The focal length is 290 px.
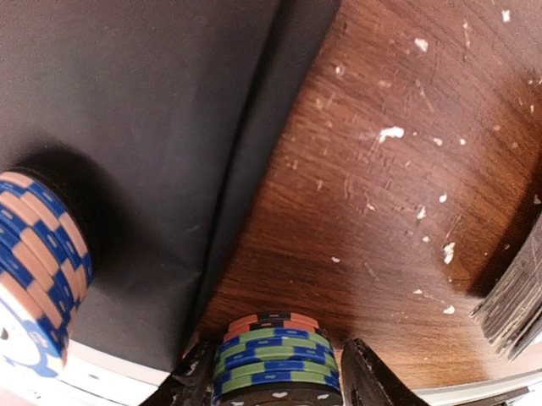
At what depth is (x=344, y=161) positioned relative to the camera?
0.060 meters

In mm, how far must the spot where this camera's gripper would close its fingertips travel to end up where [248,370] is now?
26

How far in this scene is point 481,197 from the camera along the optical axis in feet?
0.221

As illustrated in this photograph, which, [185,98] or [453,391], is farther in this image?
[453,391]

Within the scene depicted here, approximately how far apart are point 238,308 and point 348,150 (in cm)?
5.4

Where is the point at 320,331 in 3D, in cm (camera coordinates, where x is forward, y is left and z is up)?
(8.4, -1.4, -4.1)

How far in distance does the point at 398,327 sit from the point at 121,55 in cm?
11.5

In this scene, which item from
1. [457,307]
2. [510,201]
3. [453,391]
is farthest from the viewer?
[453,391]

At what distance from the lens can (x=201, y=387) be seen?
7.5 centimetres

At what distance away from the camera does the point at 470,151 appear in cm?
6.0

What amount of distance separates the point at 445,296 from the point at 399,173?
0.057m

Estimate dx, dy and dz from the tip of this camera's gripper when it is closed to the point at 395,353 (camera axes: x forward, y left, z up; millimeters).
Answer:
(11, -49, -10)

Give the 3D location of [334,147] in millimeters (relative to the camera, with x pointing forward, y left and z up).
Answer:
(59, -13, 11)

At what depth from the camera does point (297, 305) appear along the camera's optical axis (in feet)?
0.267

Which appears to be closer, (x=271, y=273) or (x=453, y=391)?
(x=271, y=273)

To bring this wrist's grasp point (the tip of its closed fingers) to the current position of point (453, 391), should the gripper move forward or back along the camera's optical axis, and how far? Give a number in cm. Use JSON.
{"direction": "forward", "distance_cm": 5.7}

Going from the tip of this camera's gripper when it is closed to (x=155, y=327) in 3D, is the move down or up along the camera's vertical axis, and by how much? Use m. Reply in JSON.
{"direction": "up", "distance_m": 0.018}

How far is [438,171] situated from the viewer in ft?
0.205

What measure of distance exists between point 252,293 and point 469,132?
71mm

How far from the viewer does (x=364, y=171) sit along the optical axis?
6.1cm

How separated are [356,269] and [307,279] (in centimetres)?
1.4

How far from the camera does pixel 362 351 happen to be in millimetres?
79

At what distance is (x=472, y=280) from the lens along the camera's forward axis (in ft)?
0.277

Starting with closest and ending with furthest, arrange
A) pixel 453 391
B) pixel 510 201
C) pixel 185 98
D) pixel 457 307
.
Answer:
pixel 185 98 < pixel 510 201 < pixel 457 307 < pixel 453 391

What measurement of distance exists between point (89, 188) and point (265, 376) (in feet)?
0.211

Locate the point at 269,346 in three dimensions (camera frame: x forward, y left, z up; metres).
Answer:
(0.074, 0.001, -0.041)
